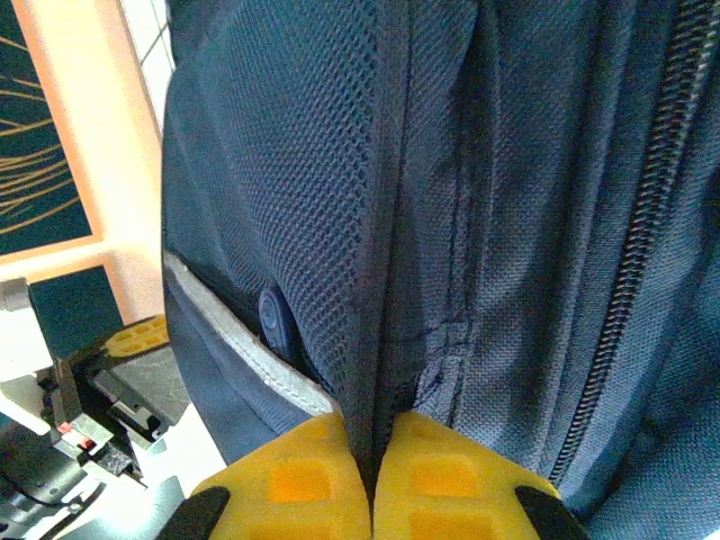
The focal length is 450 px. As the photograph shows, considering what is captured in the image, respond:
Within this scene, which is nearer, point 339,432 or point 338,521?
point 338,521

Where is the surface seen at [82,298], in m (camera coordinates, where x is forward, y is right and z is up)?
(0.608, -0.382, -0.033)

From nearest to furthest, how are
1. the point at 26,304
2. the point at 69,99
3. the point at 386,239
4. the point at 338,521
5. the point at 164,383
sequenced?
the point at 338,521, the point at 386,239, the point at 26,304, the point at 164,383, the point at 69,99

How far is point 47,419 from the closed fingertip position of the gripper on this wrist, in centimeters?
23.2

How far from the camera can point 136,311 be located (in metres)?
0.650

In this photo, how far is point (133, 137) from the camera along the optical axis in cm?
62.7

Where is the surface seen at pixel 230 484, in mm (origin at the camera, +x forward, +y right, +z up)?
(64, -19, -30)

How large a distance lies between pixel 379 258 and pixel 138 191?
657mm

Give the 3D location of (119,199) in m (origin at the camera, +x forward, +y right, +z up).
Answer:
(0.625, -0.339, 0.106)

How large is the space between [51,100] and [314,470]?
68.4 centimetres

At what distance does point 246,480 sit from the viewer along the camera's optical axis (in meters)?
0.065

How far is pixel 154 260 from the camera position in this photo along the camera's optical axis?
0.658 metres

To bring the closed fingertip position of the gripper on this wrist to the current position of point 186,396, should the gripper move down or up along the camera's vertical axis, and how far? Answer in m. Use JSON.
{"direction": "down", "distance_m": 0.043}

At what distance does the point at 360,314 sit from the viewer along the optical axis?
7.8 cm

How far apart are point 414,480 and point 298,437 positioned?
2.2 centimetres

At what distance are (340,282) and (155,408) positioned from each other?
24.2 cm

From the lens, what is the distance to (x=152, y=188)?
2.121 ft

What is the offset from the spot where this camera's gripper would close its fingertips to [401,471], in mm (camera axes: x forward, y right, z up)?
(-26, 4, 5)

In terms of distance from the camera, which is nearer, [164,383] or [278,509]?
[278,509]

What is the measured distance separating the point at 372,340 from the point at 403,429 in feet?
0.057

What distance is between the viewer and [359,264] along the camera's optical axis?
0.078 m

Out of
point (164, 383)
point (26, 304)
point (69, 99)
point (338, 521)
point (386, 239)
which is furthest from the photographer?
point (69, 99)

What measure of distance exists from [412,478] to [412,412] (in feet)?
0.062

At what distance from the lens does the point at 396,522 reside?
5.5cm

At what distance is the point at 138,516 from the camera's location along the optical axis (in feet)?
2.197

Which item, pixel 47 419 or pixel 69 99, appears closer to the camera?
pixel 47 419

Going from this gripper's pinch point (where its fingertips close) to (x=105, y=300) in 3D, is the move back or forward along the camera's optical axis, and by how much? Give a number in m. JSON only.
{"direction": "forward", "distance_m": 0.532}
